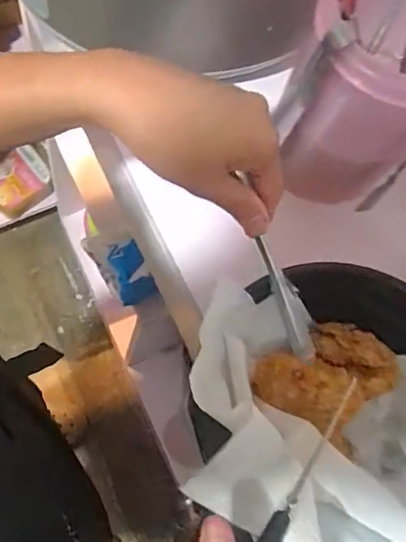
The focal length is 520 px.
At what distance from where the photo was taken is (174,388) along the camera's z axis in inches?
48.85

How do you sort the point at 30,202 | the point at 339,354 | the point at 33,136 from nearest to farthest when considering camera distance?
1. the point at 33,136
2. the point at 339,354
3. the point at 30,202

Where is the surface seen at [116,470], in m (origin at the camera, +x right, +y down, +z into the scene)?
(-0.210, 0.467, 1.213)

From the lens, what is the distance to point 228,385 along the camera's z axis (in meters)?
0.362

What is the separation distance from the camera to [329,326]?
1.357 ft

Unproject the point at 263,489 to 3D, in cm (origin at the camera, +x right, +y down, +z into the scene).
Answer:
(3.2, 13.1, 33.0)

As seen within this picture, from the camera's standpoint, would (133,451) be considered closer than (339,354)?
No

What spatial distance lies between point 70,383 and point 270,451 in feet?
3.286

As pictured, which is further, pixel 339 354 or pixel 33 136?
pixel 339 354

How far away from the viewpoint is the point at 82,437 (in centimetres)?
122.0

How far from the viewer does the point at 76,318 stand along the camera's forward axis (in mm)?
1295

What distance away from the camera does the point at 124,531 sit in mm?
1179

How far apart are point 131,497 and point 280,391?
955 millimetres

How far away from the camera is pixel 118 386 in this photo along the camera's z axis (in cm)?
124.9

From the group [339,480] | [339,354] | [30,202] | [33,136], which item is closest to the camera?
[33,136]

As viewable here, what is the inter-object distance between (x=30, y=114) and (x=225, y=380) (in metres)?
0.211

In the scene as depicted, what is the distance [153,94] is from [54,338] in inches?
43.14

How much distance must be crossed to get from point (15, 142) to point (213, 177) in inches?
4.75

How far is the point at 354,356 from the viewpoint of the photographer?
39.5 cm

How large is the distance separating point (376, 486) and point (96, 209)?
23.10 inches

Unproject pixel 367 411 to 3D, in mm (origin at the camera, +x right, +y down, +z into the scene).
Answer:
(115, 104, 424)

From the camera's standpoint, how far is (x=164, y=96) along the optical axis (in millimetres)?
268
